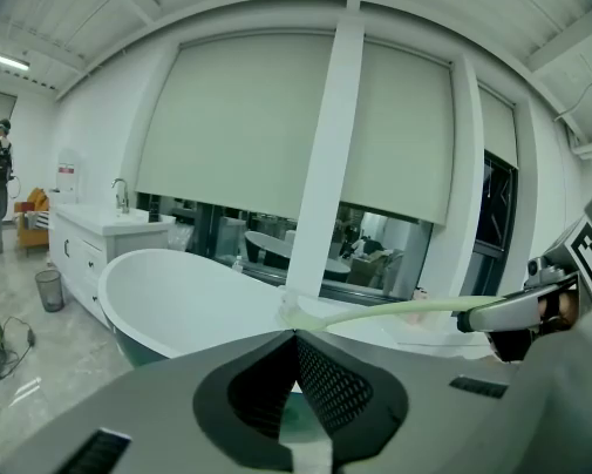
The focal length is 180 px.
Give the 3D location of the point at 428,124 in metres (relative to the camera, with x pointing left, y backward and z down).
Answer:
(-0.934, -0.960, -0.803)

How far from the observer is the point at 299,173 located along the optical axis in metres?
1.08

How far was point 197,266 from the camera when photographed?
0.93m

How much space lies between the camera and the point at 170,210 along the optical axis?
1401 millimetres

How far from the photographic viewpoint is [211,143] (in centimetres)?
114.2

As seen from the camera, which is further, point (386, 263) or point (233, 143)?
point (386, 263)

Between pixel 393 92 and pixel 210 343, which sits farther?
pixel 393 92

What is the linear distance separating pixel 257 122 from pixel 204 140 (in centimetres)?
42.1

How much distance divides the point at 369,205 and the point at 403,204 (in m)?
0.23

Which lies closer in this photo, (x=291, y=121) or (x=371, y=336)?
(x=371, y=336)

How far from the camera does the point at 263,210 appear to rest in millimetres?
1138

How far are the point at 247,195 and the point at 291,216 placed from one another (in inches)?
12.78

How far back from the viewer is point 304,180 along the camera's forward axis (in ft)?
3.56

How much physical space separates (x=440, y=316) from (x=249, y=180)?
5.087ft

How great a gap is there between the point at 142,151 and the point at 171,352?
1.75m

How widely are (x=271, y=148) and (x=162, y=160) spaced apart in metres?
0.95

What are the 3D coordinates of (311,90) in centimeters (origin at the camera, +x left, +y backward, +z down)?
(-10.1, -102.5, -101.1)

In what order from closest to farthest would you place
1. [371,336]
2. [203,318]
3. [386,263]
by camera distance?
[371,336], [203,318], [386,263]

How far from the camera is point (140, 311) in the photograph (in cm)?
57.8

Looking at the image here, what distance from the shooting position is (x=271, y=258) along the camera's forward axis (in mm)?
1500

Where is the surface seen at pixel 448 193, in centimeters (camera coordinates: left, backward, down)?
(-105.5, -98.6, -31.2)

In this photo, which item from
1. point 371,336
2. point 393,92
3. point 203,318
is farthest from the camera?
point 393,92

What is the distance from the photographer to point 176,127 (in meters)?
1.17
